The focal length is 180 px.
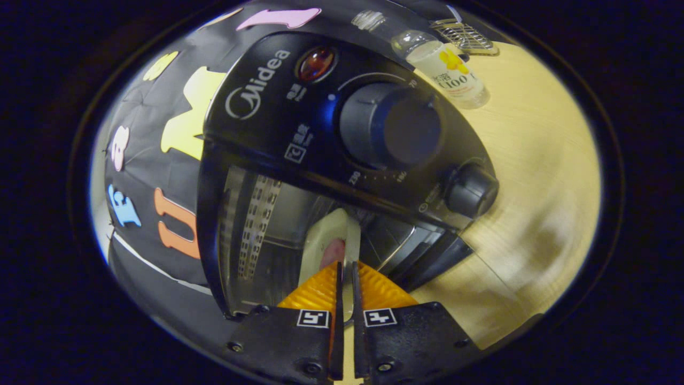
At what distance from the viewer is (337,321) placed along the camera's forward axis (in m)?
0.063

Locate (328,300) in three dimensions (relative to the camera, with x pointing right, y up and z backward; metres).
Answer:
(-0.008, -0.070, -0.085)

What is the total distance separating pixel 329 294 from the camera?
9.1cm

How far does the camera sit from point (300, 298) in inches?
3.41

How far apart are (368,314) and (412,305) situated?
2.3cm

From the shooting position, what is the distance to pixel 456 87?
12.9cm

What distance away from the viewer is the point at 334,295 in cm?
9.0

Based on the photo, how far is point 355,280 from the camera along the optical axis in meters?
0.106

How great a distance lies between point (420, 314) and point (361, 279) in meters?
0.058

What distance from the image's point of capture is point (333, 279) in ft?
0.361

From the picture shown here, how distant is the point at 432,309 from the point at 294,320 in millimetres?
68

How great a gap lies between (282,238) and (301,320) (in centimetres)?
33.3

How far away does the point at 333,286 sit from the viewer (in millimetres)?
101

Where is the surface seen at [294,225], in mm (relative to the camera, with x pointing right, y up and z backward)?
(-104, -69, -356)

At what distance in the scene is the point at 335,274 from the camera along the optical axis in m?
0.119

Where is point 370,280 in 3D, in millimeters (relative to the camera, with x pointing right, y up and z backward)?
(20, -67, -108)
